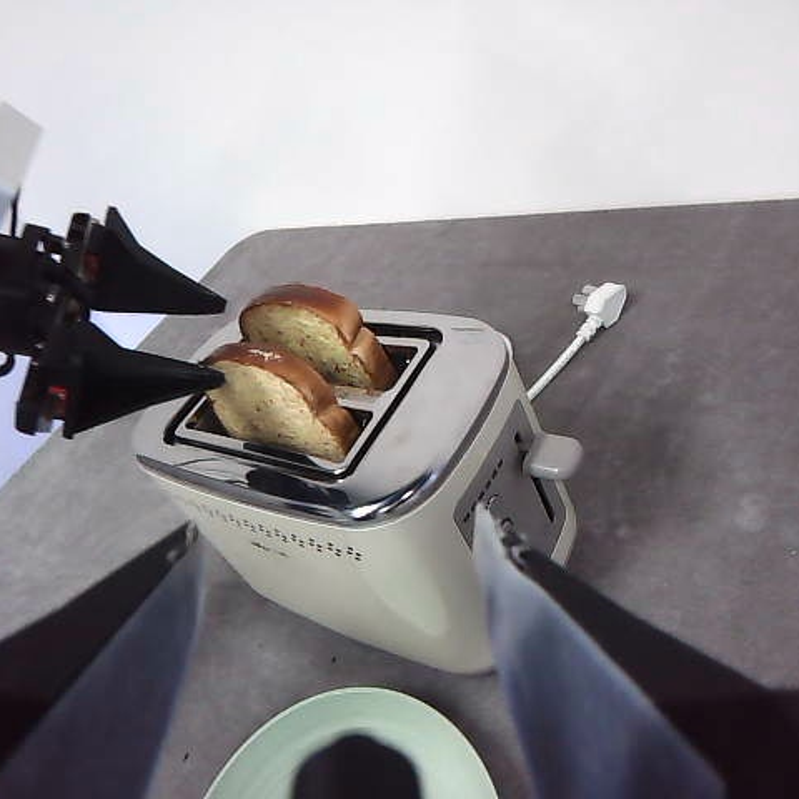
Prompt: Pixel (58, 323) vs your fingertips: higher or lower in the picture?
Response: higher

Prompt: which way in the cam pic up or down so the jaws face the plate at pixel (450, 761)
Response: down

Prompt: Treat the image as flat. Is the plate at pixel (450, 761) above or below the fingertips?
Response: below

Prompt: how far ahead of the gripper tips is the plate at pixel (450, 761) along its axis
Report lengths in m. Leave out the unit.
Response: 0.214

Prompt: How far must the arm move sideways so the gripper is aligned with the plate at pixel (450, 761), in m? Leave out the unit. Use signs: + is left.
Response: -0.062

